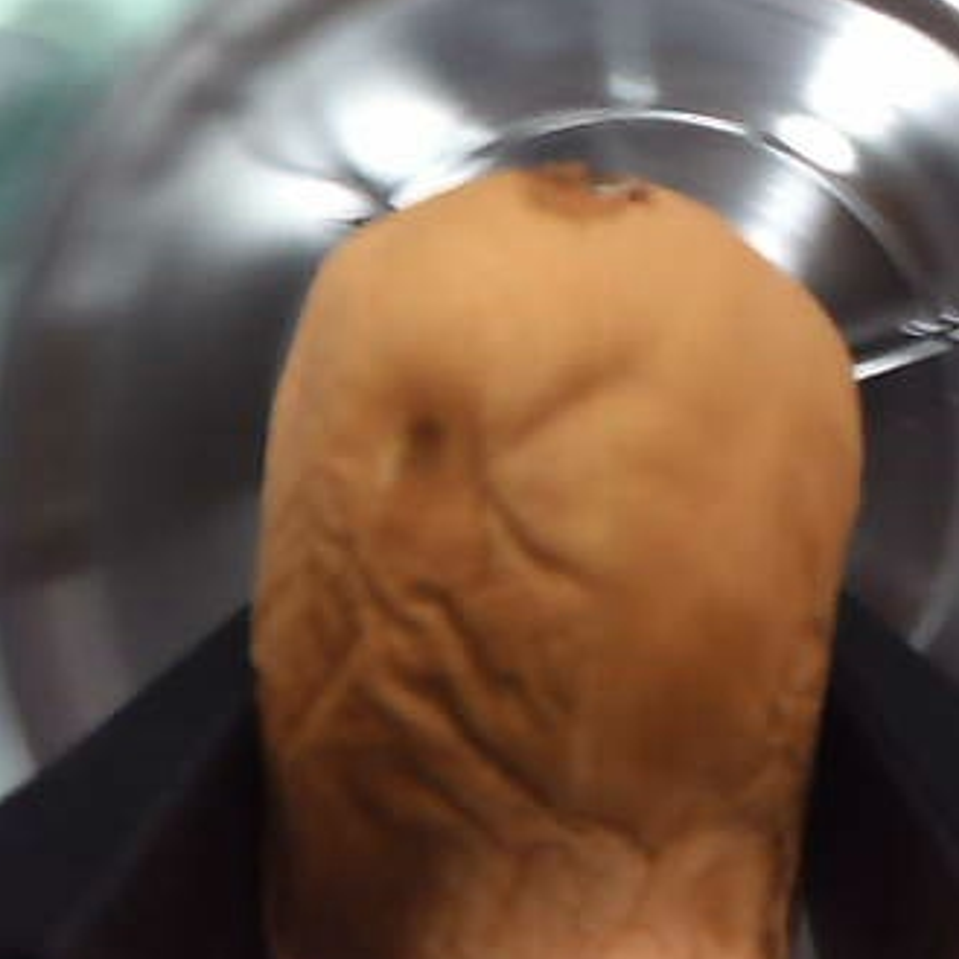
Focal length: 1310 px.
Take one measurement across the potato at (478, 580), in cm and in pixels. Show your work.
Physical size ≈ 3.9 cm
Edge pixels: (257, 580), (840, 580)
Size in pixels = 840 - 257 = 583 px
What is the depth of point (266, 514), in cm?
9.1
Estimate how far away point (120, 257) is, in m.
0.165
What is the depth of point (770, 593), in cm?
8.3
